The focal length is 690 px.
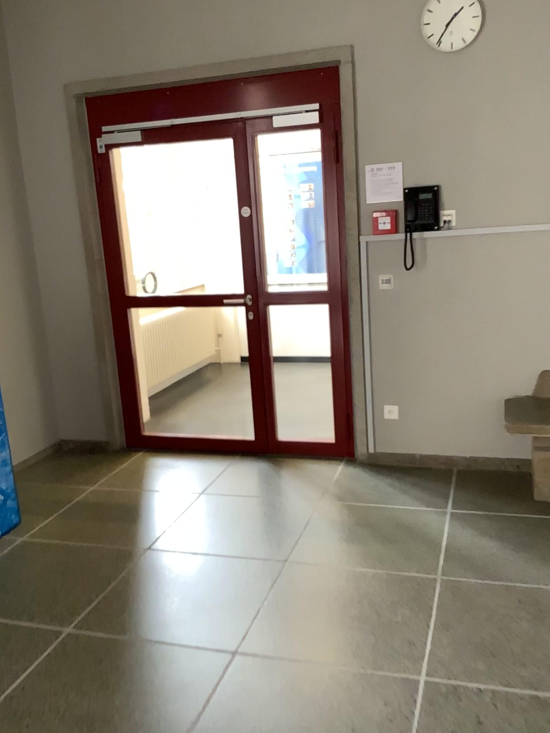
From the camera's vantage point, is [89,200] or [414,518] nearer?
[414,518]

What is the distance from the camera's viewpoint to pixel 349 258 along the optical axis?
4.18 m

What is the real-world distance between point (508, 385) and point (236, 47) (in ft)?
8.37

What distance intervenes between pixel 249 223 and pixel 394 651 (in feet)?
8.89

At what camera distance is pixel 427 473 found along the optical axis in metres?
4.19

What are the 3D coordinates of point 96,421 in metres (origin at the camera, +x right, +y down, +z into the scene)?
(-1.27, 0.39, 4.98)

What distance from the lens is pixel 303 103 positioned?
160 inches

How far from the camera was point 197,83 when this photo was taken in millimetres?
4205

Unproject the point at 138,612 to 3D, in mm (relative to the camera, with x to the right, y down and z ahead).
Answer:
(-565, 1020, 2905)

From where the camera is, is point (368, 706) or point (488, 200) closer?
point (368, 706)

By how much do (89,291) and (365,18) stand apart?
8.08 feet

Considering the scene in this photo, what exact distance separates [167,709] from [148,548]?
1.19 metres

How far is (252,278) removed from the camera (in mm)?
4457

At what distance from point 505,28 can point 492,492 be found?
2.49 m

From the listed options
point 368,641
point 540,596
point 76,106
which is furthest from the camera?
point 76,106

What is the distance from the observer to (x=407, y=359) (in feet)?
13.8

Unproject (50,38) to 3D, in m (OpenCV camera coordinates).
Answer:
(-1.43, -2.10, 4.42)

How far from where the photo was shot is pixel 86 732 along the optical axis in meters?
2.26

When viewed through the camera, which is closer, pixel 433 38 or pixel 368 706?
pixel 368 706

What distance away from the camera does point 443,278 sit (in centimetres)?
403

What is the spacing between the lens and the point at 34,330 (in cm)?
491

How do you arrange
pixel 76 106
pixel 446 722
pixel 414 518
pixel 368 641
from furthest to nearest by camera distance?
pixel 76 106, pixel 414 518, pixel 368 641, pixel 446 722

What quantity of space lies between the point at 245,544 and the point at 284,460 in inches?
45.2
